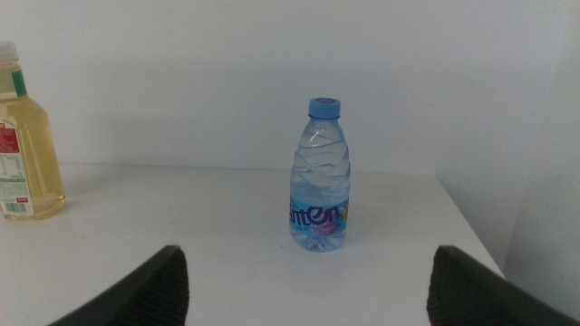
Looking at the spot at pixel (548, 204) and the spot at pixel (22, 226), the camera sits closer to the spot at pixel (22, 226).
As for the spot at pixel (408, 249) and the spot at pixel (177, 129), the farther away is the spot at pixel (177, 129).
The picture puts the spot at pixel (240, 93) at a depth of 0.64 m.
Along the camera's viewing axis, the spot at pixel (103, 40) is 0.61 m out.
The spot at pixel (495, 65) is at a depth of 0.60 m.
